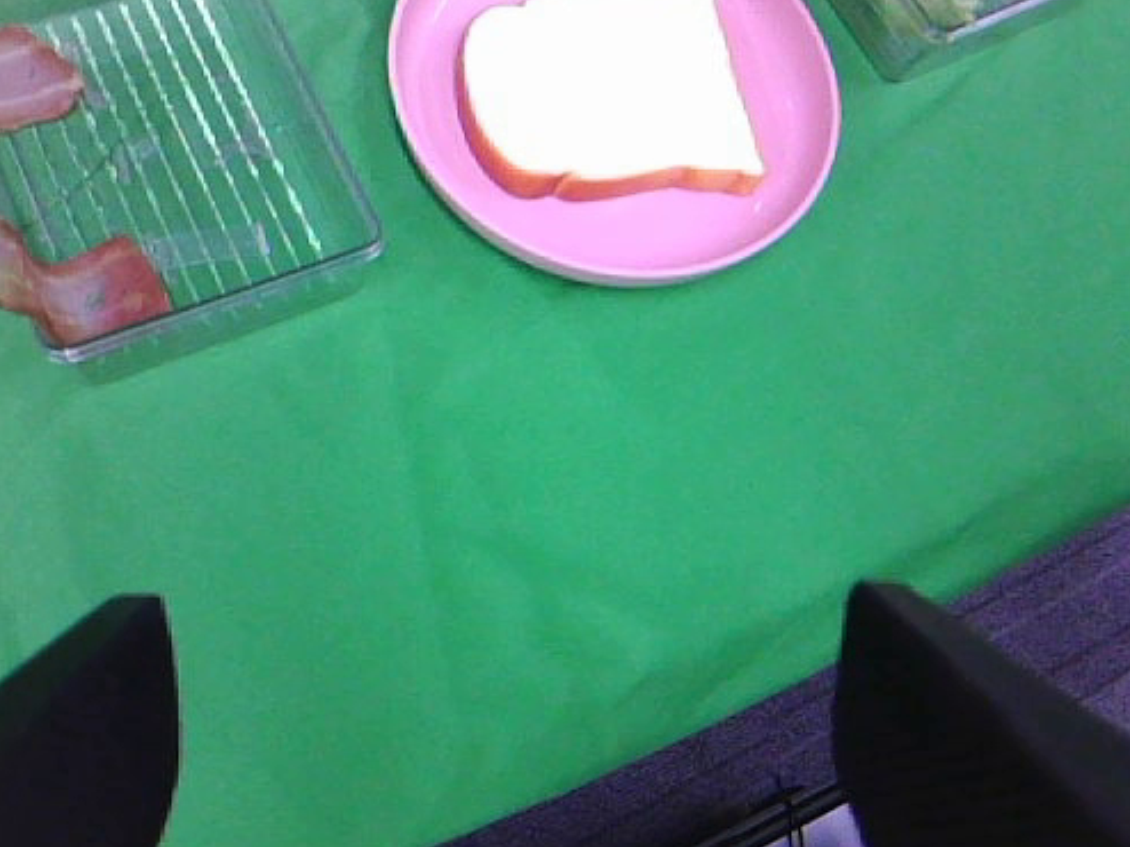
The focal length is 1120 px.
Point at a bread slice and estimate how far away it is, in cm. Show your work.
Pixel: (595, 95)
Edges: (458, 98), (737, 87)
Size in the image = √((737 - 458)² + (98 - 87)²) = 279 px
Physical size ≈ 13.1 cm
Distance = focal length · physical size / size in the image = 1120 · 13.1 / 279 = 52.6 cm
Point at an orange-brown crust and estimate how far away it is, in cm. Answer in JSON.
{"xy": [520, 181], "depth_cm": 49.8}
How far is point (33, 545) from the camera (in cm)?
42.4
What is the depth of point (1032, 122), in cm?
58.0
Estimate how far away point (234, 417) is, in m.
0.45
